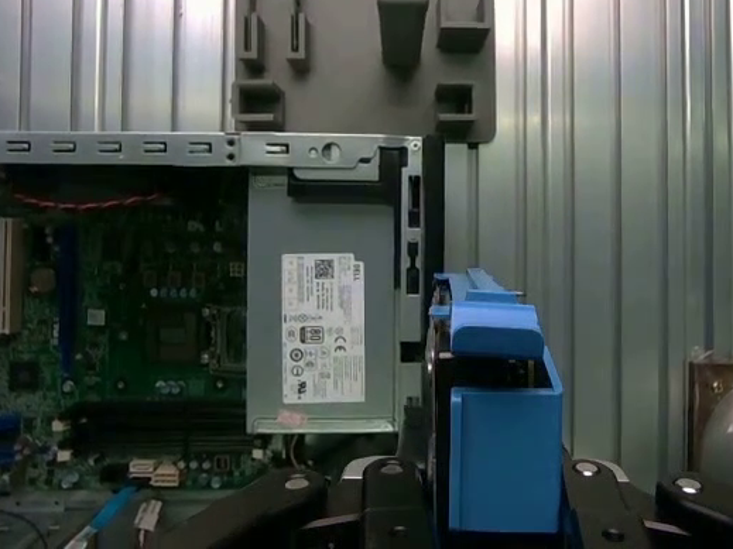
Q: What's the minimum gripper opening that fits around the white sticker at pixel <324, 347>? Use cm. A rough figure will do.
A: Best guess: 4 cm.
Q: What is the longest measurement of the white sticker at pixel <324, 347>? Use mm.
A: My estimate is 77 mm.
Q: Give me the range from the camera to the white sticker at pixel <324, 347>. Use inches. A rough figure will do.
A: About 11 in.
